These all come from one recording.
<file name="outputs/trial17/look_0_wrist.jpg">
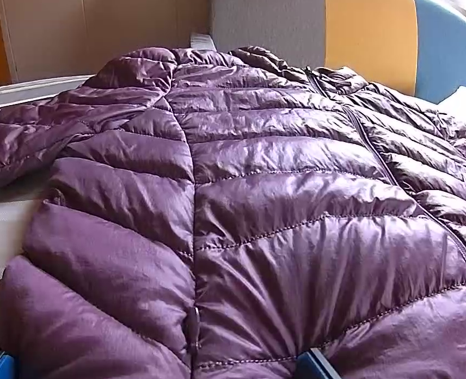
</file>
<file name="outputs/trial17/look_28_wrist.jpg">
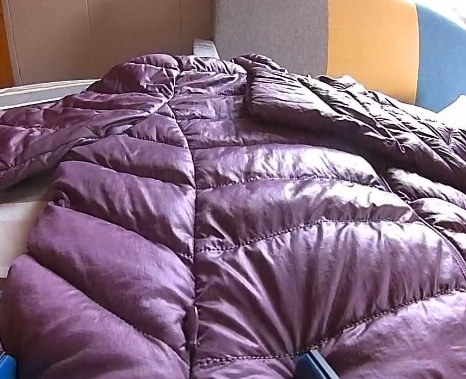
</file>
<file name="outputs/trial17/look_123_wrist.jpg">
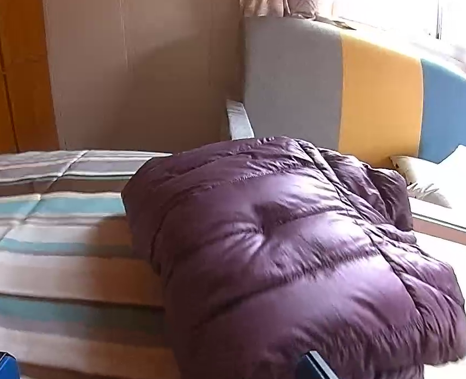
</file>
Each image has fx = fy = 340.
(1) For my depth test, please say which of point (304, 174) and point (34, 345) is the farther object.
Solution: point (304, 174)
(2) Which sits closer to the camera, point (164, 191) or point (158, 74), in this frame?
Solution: point (164, 191)
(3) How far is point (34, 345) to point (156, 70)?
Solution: about 143 cm
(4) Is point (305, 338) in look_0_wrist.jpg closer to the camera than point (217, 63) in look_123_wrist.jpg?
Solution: yes
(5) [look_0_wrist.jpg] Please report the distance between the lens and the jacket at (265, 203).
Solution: about 15 cm
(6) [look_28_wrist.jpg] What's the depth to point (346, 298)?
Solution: about 12 cm
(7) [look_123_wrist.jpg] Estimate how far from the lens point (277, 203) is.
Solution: about 30 cm
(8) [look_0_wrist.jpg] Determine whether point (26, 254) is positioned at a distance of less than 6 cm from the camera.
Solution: no
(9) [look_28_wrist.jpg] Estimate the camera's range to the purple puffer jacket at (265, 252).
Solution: about 14 cm
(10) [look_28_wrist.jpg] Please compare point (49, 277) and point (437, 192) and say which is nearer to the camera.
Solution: point (49, 277)
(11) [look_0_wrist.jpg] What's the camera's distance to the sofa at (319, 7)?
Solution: about 96 cm
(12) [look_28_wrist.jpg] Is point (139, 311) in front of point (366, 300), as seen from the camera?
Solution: yes
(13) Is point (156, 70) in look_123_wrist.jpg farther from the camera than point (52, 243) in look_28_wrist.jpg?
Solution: yes
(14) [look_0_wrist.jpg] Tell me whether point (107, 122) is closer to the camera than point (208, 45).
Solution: yes
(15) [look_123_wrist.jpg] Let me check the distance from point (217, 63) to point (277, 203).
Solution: about 130 cm
